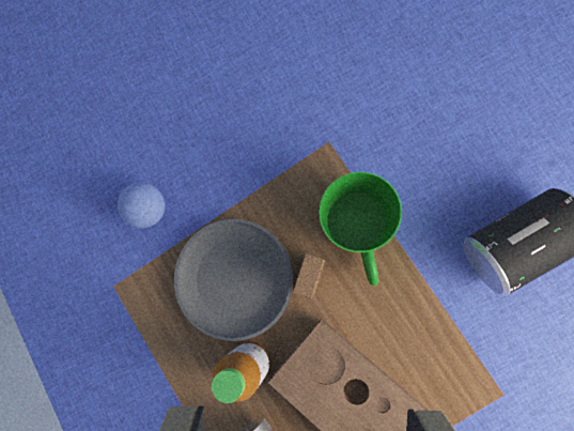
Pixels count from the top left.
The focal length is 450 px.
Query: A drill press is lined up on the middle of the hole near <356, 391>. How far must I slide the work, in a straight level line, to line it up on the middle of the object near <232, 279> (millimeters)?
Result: 193
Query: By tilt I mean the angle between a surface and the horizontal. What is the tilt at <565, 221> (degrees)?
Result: 5
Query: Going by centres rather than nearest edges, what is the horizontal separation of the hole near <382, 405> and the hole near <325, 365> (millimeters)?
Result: 75
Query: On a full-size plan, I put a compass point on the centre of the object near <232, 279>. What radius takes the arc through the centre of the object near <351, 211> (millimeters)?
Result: 167
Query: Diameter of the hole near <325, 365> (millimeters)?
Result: 44
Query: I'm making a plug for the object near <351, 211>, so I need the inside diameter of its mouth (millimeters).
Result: 83
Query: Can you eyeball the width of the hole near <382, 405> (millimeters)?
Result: 17
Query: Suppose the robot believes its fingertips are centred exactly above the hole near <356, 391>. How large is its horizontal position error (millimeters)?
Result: 85
